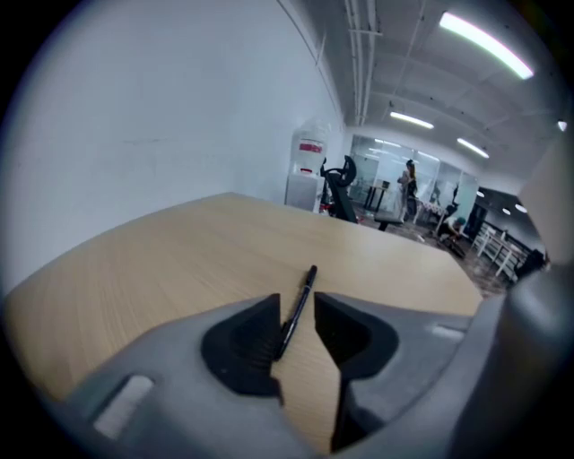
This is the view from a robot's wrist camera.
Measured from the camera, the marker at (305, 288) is 18 centimetres away.
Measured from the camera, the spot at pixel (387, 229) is 255 centimetres away.
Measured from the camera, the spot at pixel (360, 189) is 418 centimetres away.
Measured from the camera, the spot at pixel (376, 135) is 340 centimetres away.
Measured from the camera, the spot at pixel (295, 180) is 114 centimetres away.
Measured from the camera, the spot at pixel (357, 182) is 417 centimetres away.
